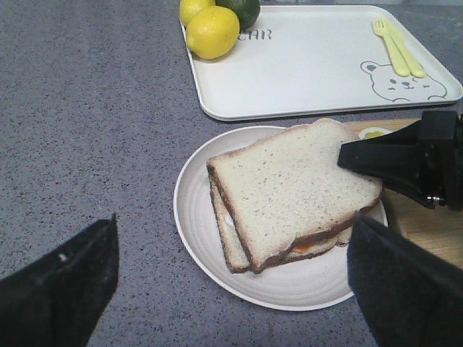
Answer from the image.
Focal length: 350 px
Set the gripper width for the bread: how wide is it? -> 13.0 cm
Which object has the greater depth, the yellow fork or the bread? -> the yellow fork
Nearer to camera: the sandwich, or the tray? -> the sandwich
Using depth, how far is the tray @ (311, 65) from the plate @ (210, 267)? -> 35.1 cm
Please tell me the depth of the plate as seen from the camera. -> 29.3 cm
